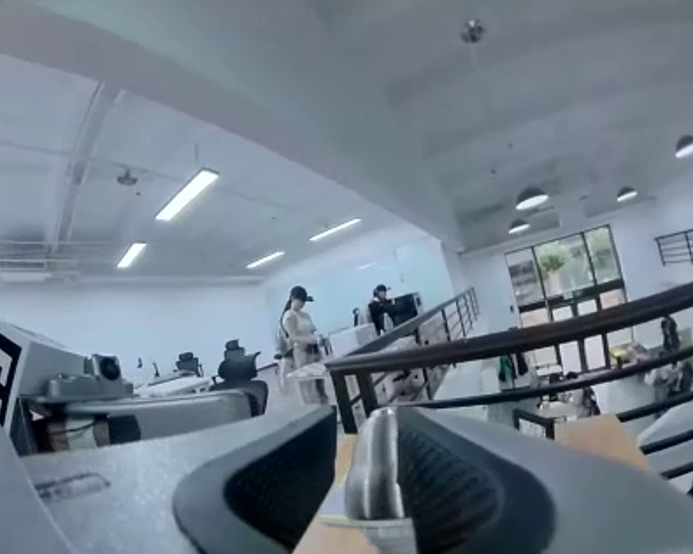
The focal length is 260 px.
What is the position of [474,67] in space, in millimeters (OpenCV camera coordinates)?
(1492, -2524, 2447)

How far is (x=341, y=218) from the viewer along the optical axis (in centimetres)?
619.7

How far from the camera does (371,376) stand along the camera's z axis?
3.820 feet

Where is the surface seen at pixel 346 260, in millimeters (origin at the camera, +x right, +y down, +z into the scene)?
(-2, -389, 6153)

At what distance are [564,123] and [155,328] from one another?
897.2cm

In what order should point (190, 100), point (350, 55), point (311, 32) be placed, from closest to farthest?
point (190, 100) → point (311, 32) → point (350, 55)

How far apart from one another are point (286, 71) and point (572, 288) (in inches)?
308.98

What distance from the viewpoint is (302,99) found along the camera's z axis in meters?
1.34

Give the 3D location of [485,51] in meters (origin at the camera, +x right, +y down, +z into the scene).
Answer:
(1.523, -2.566, 2.202)

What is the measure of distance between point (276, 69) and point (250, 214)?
434.3cm

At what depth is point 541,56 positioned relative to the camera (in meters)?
2.16

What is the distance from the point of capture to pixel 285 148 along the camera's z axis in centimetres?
135.9

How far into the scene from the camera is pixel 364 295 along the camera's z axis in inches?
230.89

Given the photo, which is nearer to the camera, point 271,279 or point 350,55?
point 350,55

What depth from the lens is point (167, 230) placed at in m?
4.88

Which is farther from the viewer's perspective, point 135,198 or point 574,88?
point 135,198

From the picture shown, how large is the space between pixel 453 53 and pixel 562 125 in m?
2.91

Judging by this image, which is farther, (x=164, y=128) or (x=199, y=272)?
(x=199, y=272)

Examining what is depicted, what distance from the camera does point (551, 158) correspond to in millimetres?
4514

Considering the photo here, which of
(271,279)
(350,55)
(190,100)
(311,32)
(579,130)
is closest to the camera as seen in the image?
(190,100)

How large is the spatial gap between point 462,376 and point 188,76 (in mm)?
3785

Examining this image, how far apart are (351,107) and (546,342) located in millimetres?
2151

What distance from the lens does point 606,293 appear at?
5.25m
